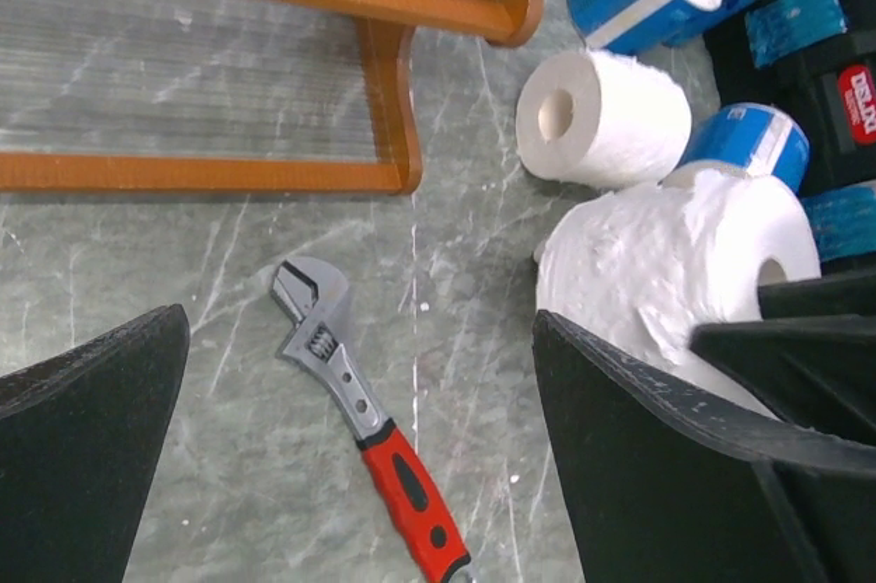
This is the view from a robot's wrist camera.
In a swap of the plain white roll near 604,121 and the adjustable wrench near 311,289, is the adjustable wrench near 311,289's trip across the image toward the right or left? right
Hauling the plain white roll near 604,121 over to the adjustable wrench near 311,289, which side of the plain white roll near 604,121 is the trailing side, left or right? right
